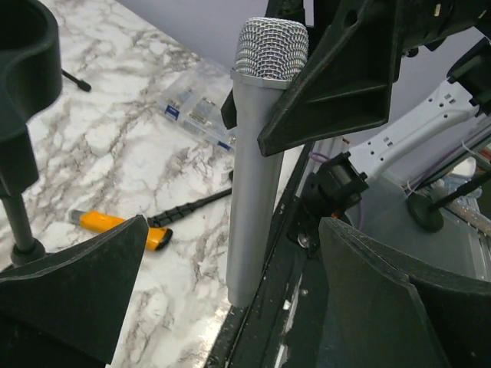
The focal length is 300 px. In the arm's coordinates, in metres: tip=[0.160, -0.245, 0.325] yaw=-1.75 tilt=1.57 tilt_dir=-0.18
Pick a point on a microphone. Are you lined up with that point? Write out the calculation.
Microphone: at (271, 54)
Where the gripper would land if it went straight down: (143, 349)
Error right in the picture ≈ 0.000 m
Error up in the picture ≈ 0.079 m
Picture right, in the arm's axes = (cos(yaw), sin(yaw)) = (cos(-1.75), sin(-1.75)) = (-0.178, -0.984)
Picture up, in the arm's axes = (-sin(yaw), cos(yaw)) = (0.984, -0.178)
Move = error right · picture right + error up · picture up = 0.000 · (-0.178, -0.984) + 0.079 · (0.984, -0.178) = (0.078, -0.014) m
Goal = tip + move = (0.160, -0.245) + (0.078, -0.014) = (0.238, -0.259) m
Length of the move = √(0.078² + (-0.014)²) = 0.079 m
Lined up (within 0.02 m)? 0.079 ≥ 0.02, so no
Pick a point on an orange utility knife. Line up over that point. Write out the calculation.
Orange utility knife: at (96, 221)
Where the gripper would land if it went straight down: (143, 349)
Error right in the picture ≈ -0.098 m
Error up in the picture ≈ 0.148 m
Picture right, in the arm's axes = (cos(yaw), sin(yaw)) = (cos(-1.75), sin(-1.75)) = (-0.178, -0.984)
Picture up, in the arm's axes = (-sin(yaw), cos(yaw)) = (0.984, -0.178)
Move = error right · picture right + error up · picture up = -0.098 · (-0.178, -0.984) + 0.148 · (0.984, -0.178) = (0.163, 0.070) m
Goal = tip + move = (0.160, -0.245) + (0.163, 0.070) = (0.323, -0.175) m
Length of the move = √(0.163² + 0.070²) = 0.177 m
Lined up to begin with (within 0.02 m)? 0.177 ≥ 0.02, so no
